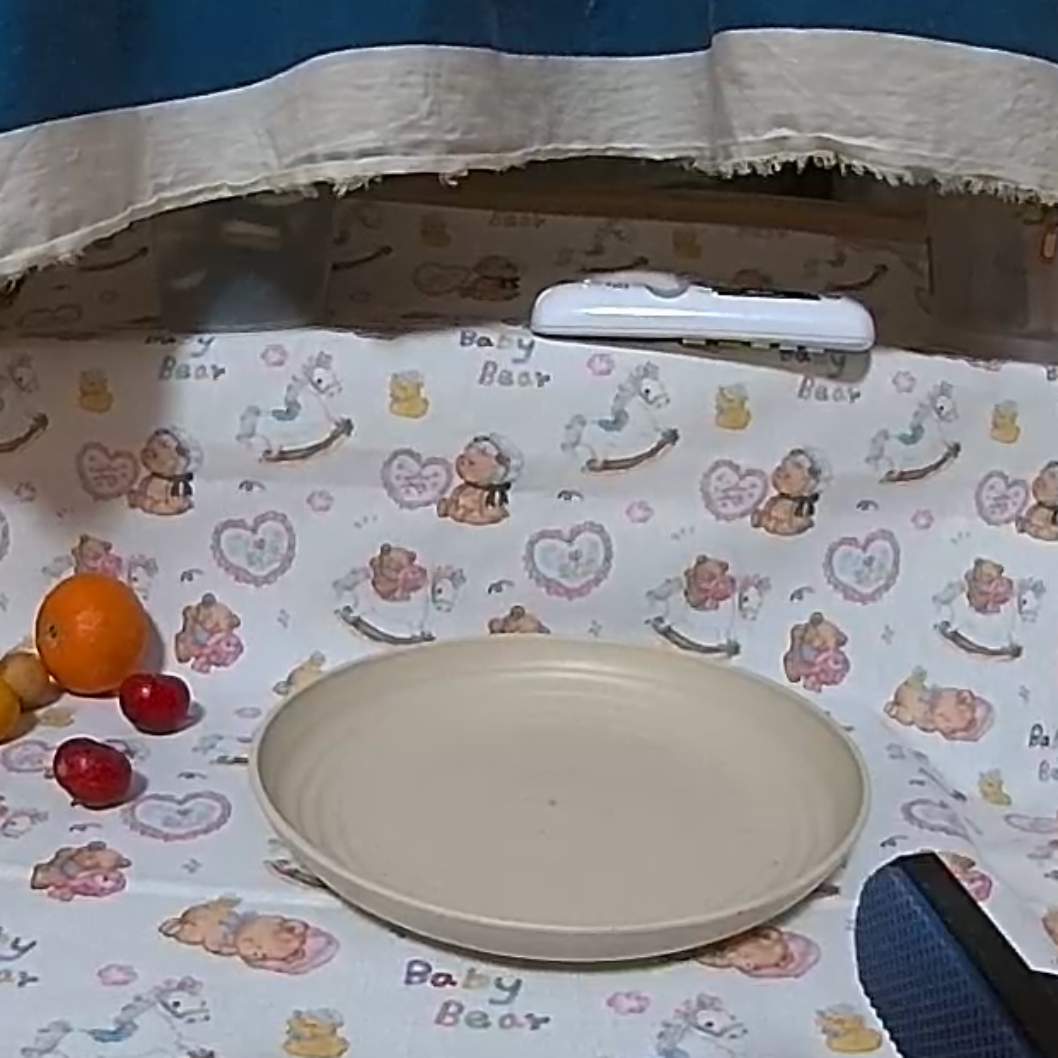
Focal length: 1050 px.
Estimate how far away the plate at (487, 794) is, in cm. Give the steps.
Actual span ≈ 18.7 cm
Edges: (253, 775), (861, 825)
Span in the image = sqrt((861 - 253)^2 + (825 - 775)^2) = 610 px
Depth = focal length * actual span / span in the image = 1050 * 18.7 / 610 = 32.2 cm
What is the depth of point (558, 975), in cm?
25.9
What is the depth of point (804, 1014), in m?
0.237
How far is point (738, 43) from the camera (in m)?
0.344
